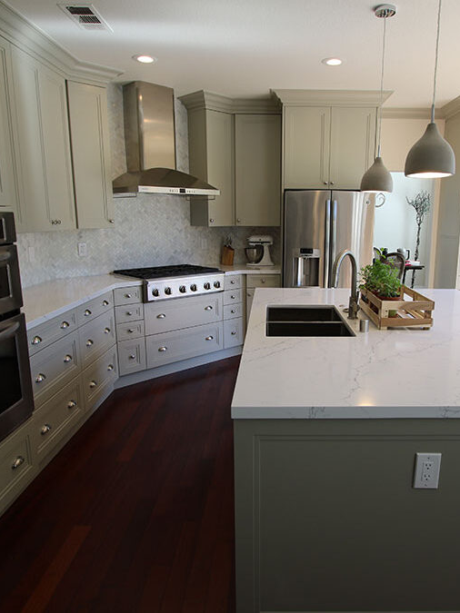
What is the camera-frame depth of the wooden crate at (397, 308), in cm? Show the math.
Edge pixels: (358, 305), (434, 306)
Actual size across the view ≈ 35.6 cm
Apparent size = sqrt((434 - 358)^2 + (306 - 305)^2) = 76 px
Focal length ≈ 440 px
Distance = focal length * actual size / apparent size = 440 * 35.6 / 76 = 206.1 cm
